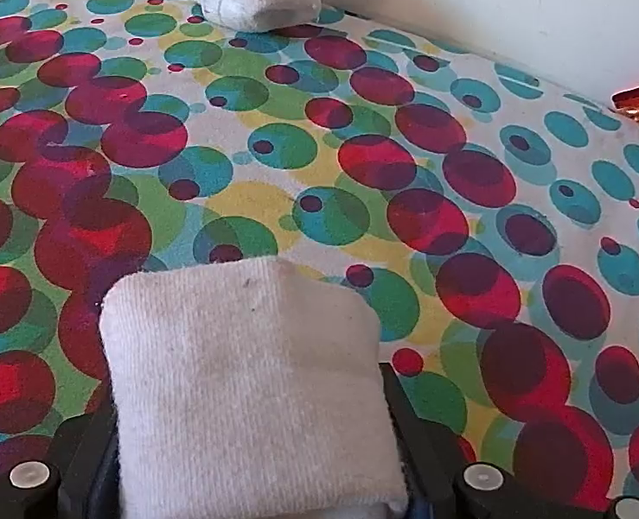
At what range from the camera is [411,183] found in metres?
0.185

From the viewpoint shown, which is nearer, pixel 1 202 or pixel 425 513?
pixel 425 513

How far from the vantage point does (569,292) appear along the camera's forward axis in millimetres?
167

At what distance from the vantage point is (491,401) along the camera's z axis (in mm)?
138

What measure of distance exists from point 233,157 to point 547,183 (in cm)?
12.4

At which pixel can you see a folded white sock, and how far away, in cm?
[246, 413], 7.8 cm

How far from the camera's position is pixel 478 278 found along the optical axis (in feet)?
0.537

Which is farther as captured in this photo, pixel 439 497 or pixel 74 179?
pixel 74 179

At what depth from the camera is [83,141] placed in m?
0.172

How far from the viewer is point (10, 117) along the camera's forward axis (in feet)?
0.573

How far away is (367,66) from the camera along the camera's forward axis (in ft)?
0.743

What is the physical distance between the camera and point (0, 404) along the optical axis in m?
0.113

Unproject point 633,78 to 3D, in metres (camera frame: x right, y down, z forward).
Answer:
(0.170, -0.093, 0.236)

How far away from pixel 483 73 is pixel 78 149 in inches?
7.35

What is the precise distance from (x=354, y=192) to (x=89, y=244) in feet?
0.286

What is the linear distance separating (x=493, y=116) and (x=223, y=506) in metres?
0.201

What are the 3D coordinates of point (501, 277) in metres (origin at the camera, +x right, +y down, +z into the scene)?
(0.059, 0.006, 0.166)

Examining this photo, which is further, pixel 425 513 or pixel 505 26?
pixel 505 26
